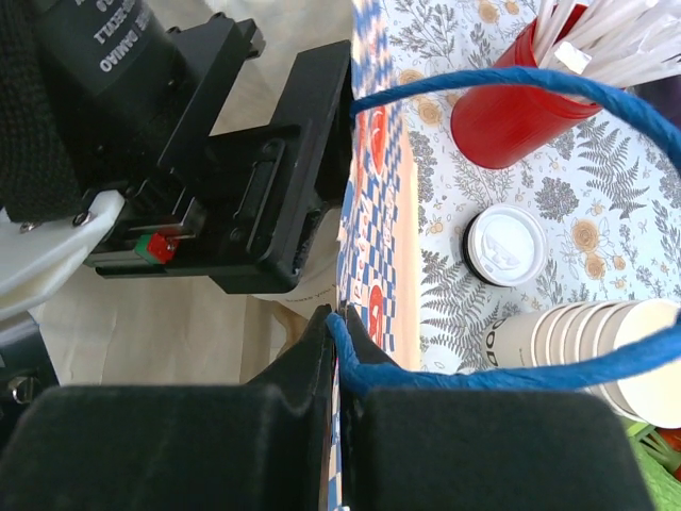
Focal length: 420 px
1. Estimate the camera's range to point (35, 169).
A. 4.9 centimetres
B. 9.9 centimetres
B. 9.9 centimetres
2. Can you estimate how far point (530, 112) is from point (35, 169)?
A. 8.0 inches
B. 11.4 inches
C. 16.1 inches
C. 16.1 inches
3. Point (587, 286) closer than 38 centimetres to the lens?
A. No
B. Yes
A. No
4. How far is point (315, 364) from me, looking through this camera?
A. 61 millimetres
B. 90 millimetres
B. 90 millimetres
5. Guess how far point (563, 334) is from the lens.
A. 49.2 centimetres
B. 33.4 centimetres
B. 33.4 centimetres
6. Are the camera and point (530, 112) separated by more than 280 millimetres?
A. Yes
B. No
A. Yes
